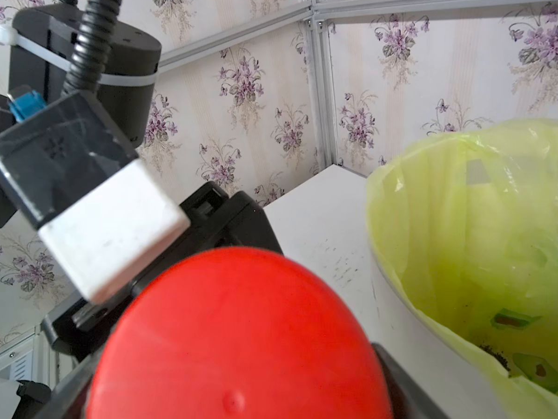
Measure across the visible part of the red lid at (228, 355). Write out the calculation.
True span ≈ 5.9 cm
Endpoints: (102, 355), (374, 355)
Span in pixels = 374 - 102 = 272 px
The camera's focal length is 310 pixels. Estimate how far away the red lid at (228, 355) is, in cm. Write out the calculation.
Depth = focal length × true span / span in pixels = 310 × 5.9 / 272 = 6.7 cm
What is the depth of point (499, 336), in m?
0.363
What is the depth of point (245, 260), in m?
0.076
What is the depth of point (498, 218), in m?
0.306
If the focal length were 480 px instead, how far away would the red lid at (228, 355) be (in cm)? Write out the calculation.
Depth = focal length × true span / span in pixels = 480 × 5.9 / 272 = 10.4 cm
